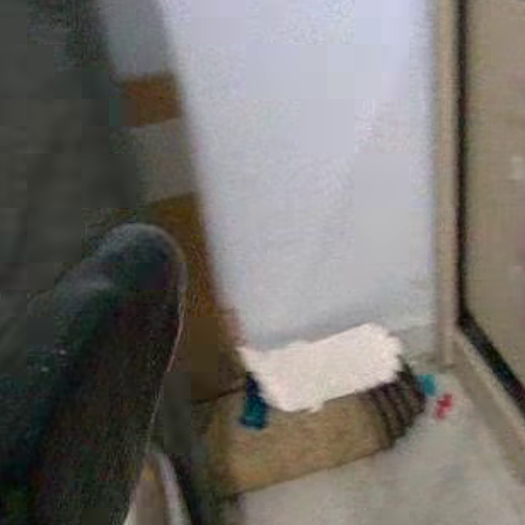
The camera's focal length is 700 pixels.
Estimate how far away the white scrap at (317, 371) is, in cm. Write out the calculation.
True size ≈ 22.9 cm
Opposite edges: (258, 383), (397, 356)
Apparent size = √((397 - 258)² + (383 - 356)²) = 142 px
Depth = focal length × true size / apparent size = 700 × 22.9 / 142 = 112.9 cm
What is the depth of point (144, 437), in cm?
9.2
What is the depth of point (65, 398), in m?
0.06
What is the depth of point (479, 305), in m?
1.10
